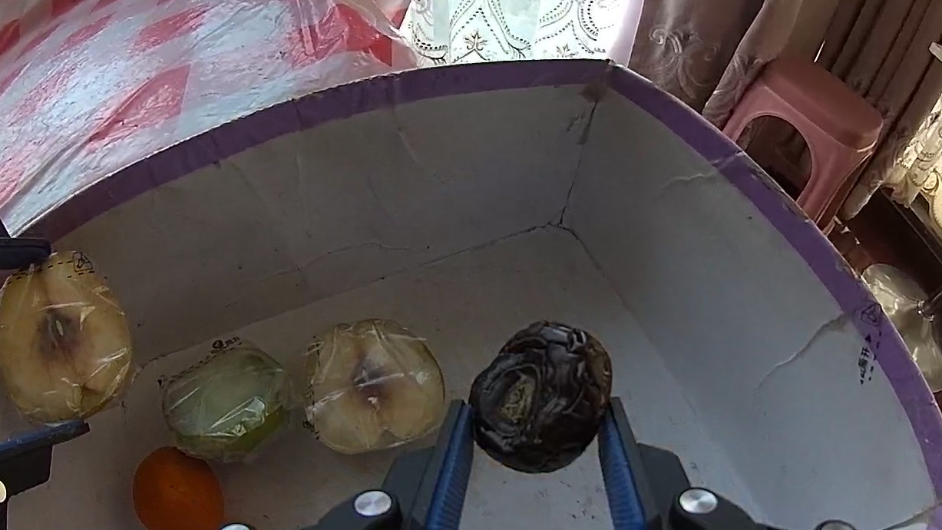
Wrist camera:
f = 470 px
Question: I'm curious, is the dark wrinkled fruit at [541, 397] narrower than 8.2 cm? (yes/no)
Answer: yes

Question: Compared to the dark wrinkled fruit at [541, 397], which way vertically is the orange at [179, 498] in the image, down or up?
Answer: down

Question: The orange at [179, 498] is fixed in place; which horizontal direction should the dark wrinkled fruit at [541, 397] be shifted to reach it?
Answer: left

